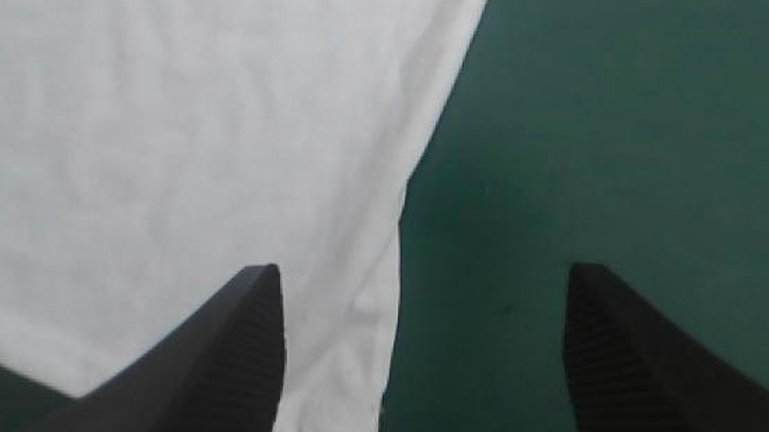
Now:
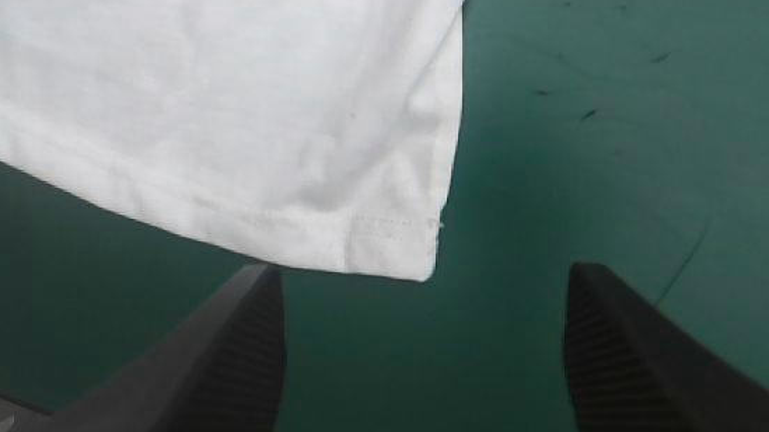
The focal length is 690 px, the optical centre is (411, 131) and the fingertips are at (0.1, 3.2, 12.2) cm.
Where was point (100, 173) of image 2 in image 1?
[73, 364]
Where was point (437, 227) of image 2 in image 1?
[378, 412]
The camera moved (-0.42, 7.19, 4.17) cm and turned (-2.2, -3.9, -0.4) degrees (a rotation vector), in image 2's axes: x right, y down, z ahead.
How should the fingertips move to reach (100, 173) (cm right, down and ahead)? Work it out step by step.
Same point in image 1: (73, 364)
Lens distortion: small
Corrected for the turn = (73, 364) rotated by (2.2, 3.9, 0.4) degrees = (132, 326)
Disparity in y = 326 - 173 = 153 px
Pixels from centre = 326 - 131 = 195 px
Depth = (focal length * move down - pixels from centre * move ahead) / disparity = (690 * 7.19 - 195 * 4.17) / 153 = (4961.1 - 813.15) / 153 = 4147.95 / 153 = 27.1 cm
Right of the camera = (x - centre x) * depth / focal length = (100 - 411) * 27.1 / 690 = -12.2 cm
Down from the camera = (y - centre y) * depth / focal length = (173 - 131) * 27.1 / 690 = 1.6 cm
Offset = (right, down, depth) - fingertips = (-12.2, 1.6, 27.1) - (0.1, 3.2, 12.2) = (-12.3, -1.6, 14.9) cm
Between the fingers? no
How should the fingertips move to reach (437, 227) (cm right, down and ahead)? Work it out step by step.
Same point in image 1: (378, 412)
Lens distortion: small
Corrected for the turn = (378, 412) rotated by (2.2, 3.9, 0.4) degrees = (423, 381)
Disparity in y = 381 - 227 = 154 px
Pixels from centre = 381 - 131 = 250 px
Depth = (focal length * move down - pixels from centre * move ahead) / disparity = (690 * 7.19 - 250 * 4.17) / 154 = (4961.1 - 1042.5) / 154 = 3918.6 / 154 = 25.4 cm
Right of the camera = (x - centre x) * depth / focal length = (437 - 411) * 25.4 / 690 = 1.0 cm
Down from the camera = (y - centre y) * depth / focal length = (227 - 131) * 25.4 / 690 = 3.5 cm
Offset = (right, down, depth) - fingertips = (1.0, 3.5, 25.4) - (0.1, 3.2, 12.2) = (0.9, 0.3, 13.2) cm
Between the fingers? no
